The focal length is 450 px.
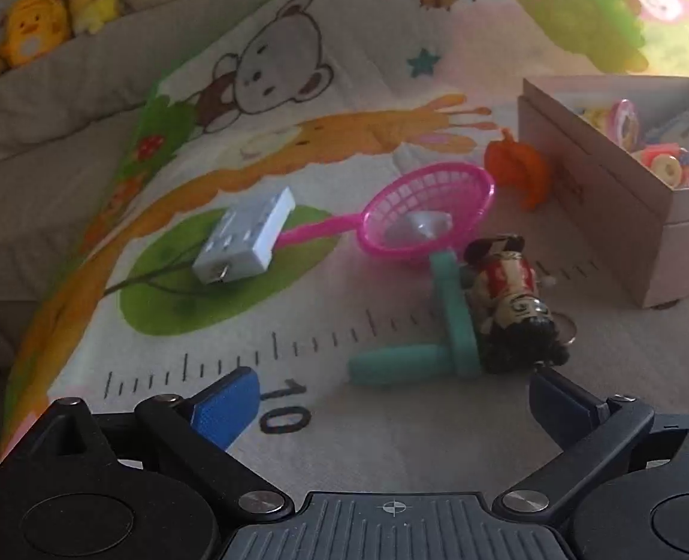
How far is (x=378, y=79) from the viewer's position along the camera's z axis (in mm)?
556

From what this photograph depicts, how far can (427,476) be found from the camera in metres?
0.158

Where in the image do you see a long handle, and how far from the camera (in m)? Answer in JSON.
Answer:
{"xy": [319, 228], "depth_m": 0.275}

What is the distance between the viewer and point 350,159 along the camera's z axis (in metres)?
0.381

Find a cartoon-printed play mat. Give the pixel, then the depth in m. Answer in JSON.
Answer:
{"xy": [332, 48], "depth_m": 0.592}

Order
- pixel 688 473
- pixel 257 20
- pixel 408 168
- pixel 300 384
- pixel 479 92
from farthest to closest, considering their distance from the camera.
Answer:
pixel 257 20 > pixel 479 92 > pixel 408 168 > pixel 300 384 > pixel 688 473

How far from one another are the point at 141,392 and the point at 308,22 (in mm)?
607

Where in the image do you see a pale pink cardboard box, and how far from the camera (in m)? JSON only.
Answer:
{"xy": [589, 173], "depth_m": 0.226}

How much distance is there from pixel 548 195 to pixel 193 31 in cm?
110.9

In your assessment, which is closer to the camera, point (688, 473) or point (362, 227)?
point (688, 473)

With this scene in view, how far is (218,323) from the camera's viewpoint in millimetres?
249

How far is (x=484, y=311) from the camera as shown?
190 mm

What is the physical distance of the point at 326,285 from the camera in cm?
25.9

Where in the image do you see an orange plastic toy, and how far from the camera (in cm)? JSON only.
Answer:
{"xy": [517, 165], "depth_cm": 27.8}

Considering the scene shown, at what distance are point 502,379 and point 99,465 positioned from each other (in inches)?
6.50

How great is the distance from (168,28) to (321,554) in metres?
1.300

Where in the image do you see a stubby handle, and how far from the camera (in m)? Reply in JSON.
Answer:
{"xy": [407, 363], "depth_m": 0.190}

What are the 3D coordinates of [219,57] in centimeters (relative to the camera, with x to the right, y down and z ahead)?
(-23.0, -38.7, 70.2)

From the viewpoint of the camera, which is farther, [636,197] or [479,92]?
[479,92]

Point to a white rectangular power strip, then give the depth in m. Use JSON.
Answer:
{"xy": [248, 242], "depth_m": 0.260}

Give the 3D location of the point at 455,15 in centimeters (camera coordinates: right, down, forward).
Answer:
(13.6, -34.4, 49.6)

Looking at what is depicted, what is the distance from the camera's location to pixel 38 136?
1.158 m

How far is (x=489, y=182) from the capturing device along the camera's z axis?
9.01 inches
